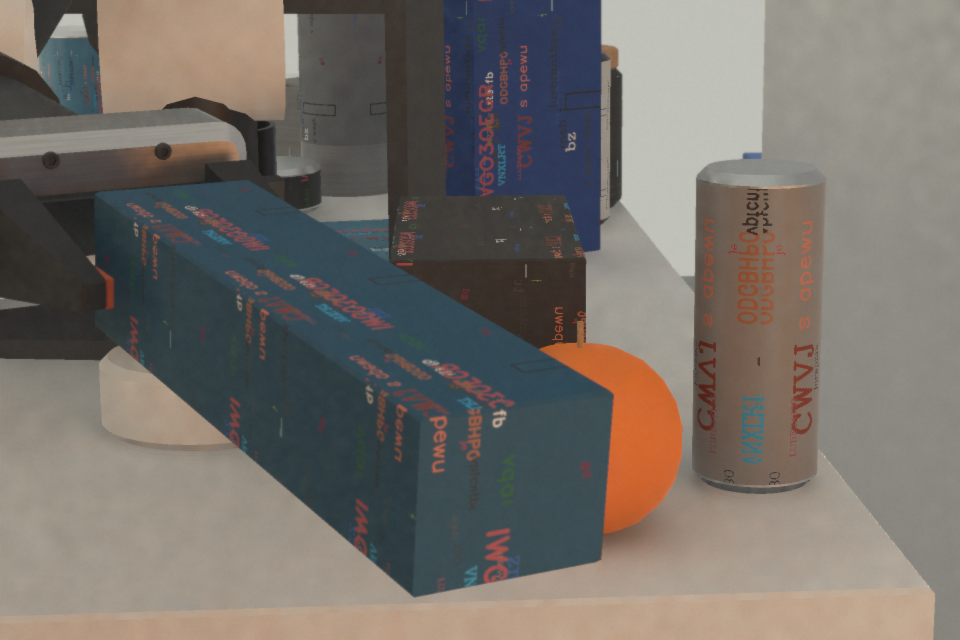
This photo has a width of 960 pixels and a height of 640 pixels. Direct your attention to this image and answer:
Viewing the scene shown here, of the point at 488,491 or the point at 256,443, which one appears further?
the point at 256,443

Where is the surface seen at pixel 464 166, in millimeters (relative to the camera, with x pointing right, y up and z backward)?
(-10, 98, -1323)

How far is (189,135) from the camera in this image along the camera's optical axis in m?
0.604

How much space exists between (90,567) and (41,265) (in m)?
0.264

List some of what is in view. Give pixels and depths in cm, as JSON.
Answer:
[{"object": "can", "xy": [757, 324], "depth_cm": 83.9}]

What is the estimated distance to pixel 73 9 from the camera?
105.3cm

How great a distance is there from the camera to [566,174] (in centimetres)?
135.4

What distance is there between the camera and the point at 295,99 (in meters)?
1.731

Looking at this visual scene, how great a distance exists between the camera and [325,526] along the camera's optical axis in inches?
32.37

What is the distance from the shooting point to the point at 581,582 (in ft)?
2.484

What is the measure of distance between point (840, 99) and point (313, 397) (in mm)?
1777

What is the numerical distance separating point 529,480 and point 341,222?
3.334 ft

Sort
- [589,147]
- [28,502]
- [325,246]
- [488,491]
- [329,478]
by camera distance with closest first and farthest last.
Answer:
[488,491], [329,478], [325,246], [28,502], [589,147]

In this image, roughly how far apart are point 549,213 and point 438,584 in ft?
1.805

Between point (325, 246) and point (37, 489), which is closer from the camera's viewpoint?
point (325, 246)

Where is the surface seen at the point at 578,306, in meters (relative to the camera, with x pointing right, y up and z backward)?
(0.041, 0.006, -0.850)

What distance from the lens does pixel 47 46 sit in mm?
1669

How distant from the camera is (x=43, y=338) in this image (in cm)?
109.8
